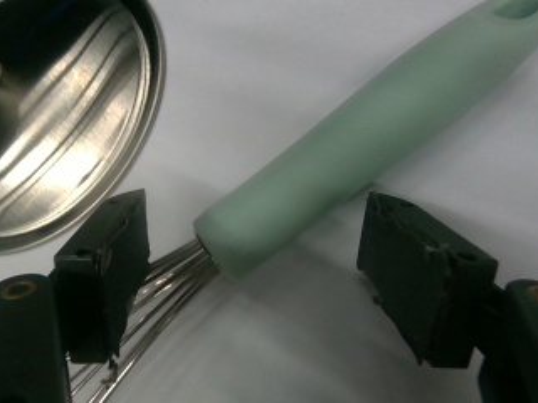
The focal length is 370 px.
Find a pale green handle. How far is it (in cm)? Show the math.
Position in the image: (437, 79)
Endpoints: (360, 89), (407, 152)
Size in the image = sqrt((407 - 360)^2 + (152 - 89)^2) = 79 px
Physical size: about 2.4 cm
Distance from the camera = focal length * physical size / size in the image = 370 * 2.4 / 79 = 11.2 cm
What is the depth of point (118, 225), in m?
0.08
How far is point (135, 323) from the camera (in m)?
0.13
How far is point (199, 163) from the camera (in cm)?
13.8
